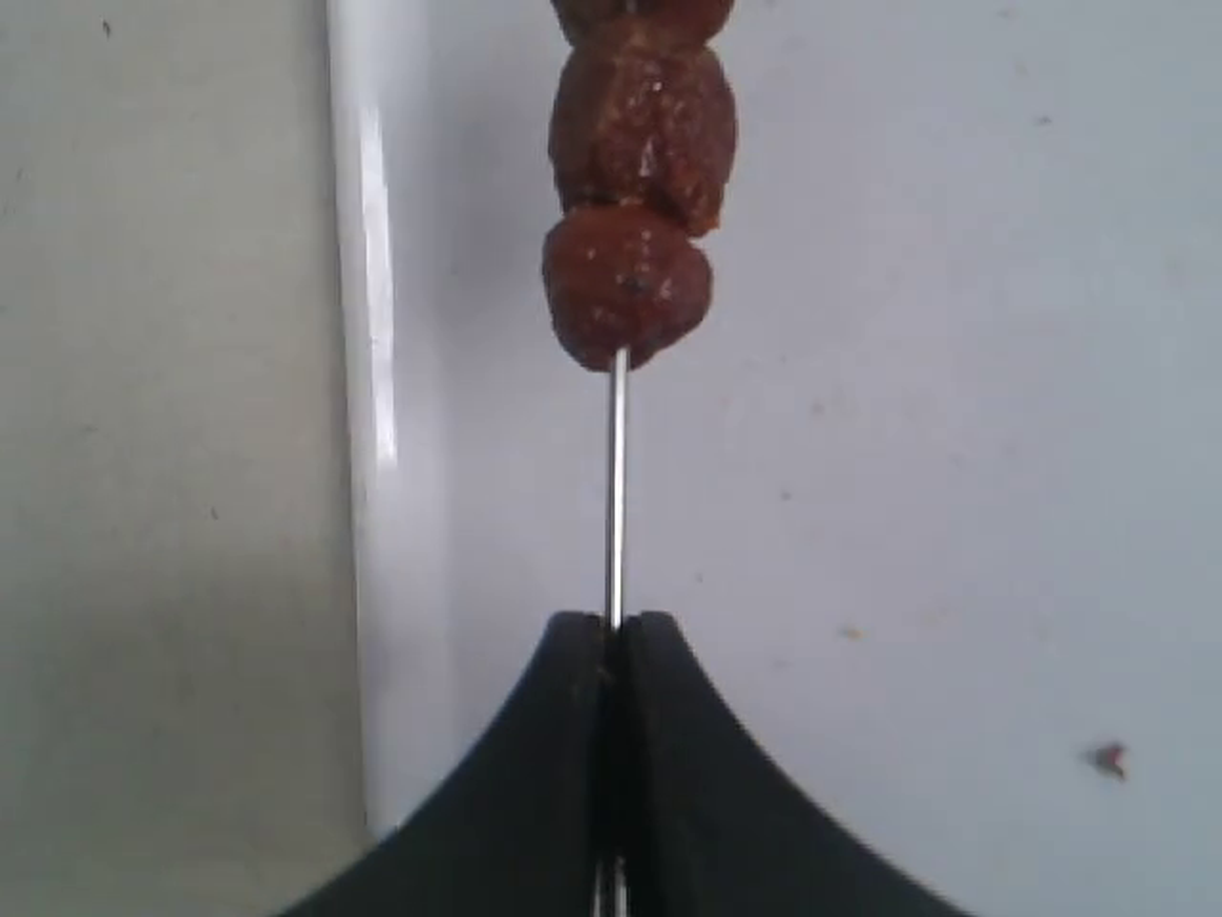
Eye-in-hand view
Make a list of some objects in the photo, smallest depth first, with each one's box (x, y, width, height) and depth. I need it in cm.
1. small brown crumb: [1088, 741, 40, 40]; 14.3 cm
2. white tray: [330, 0, 892, 917]; 15.3 cm

